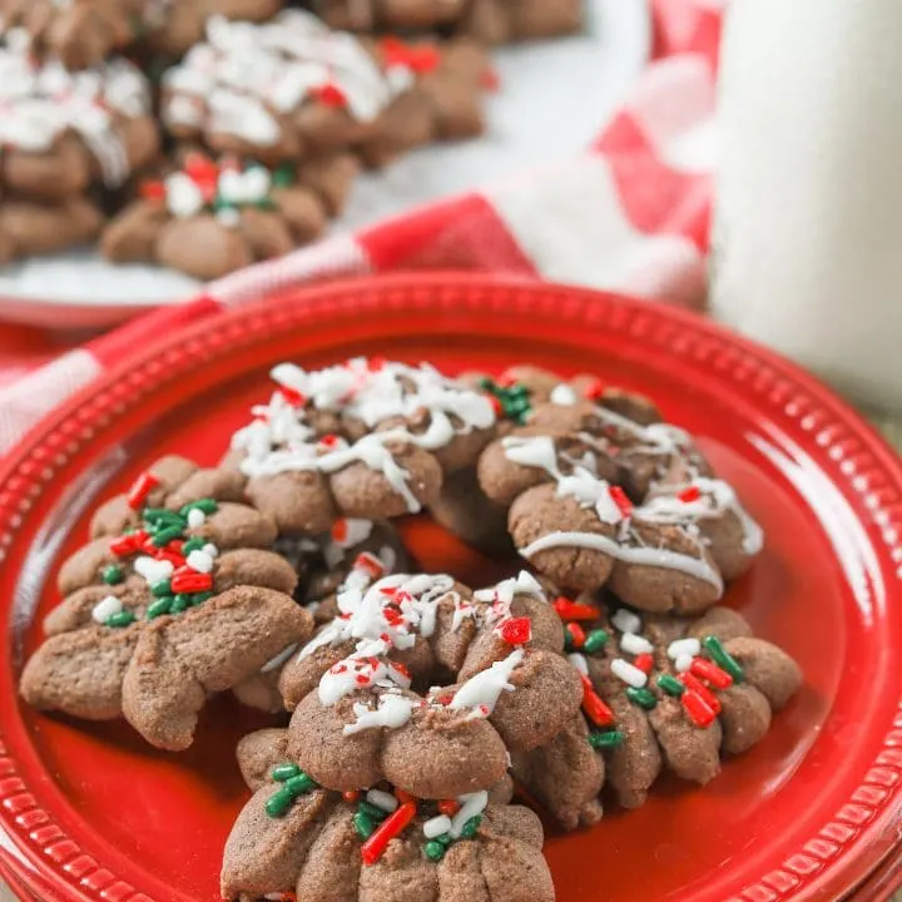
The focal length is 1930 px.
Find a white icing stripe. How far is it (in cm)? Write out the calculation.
Position in the image: (625, 555)
Edges: (520, 550), (718, 573)
Apparent size = √((718 - 520)² + (573 - 550)²) = 199 px
Physical size ≈ 3.1 cm
Depth = focal length × physical size / apparent size = 1930 × 3.1 / 199 = 30.1 cm
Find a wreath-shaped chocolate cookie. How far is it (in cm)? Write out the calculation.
Position in the image: (425, 653)
Edges: (292, 718), (560, 653)
Apparent size = √((560 - 292)² + (718 - 653)²) = 276 px
Physical size ≈ 3.9 cm
Depth = focal length × physical size / apparent size = 1930 × 3.9 / 276 = 27.3 cm
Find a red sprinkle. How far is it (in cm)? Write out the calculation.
Position in the image: (387, 832)
Edges: (363, 862), (414, 802)
Apparent size = √((414 - 363)² + (862 - 802)²) = 79 px
Physical size ≈ 1.1 cm
Depth = focal length × physical size / apparent size = 1930 × 1.1 / 79 = 26.9 cm
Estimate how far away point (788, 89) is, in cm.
33.9
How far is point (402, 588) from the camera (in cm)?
29.0
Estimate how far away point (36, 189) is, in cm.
40.2
